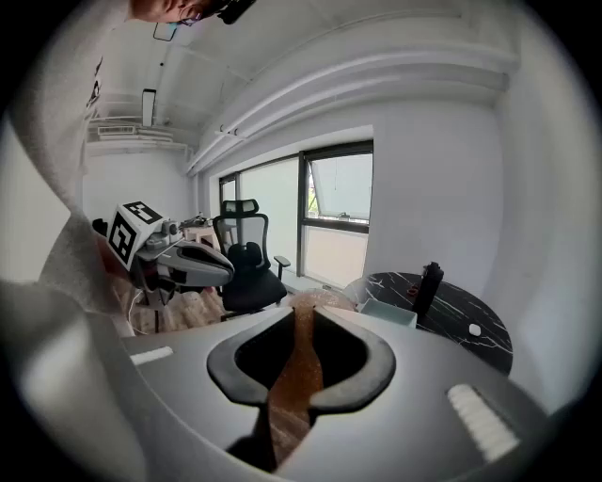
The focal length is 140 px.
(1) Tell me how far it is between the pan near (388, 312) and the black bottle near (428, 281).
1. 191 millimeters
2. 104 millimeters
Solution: 1. 191 millimeters
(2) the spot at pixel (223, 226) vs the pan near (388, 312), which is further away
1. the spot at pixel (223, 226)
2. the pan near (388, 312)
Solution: 1. the spot at pixel (223, 226)
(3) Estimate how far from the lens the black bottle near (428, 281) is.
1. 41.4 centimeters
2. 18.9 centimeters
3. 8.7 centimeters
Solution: 1. 41.4 centimeters
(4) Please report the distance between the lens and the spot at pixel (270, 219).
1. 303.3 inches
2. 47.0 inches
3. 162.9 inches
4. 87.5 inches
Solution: 4. 87.5 inches
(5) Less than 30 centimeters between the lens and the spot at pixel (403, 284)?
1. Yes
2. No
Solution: 2. No
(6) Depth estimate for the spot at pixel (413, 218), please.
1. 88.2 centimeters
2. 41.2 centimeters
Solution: 1. 88.2 centimeters
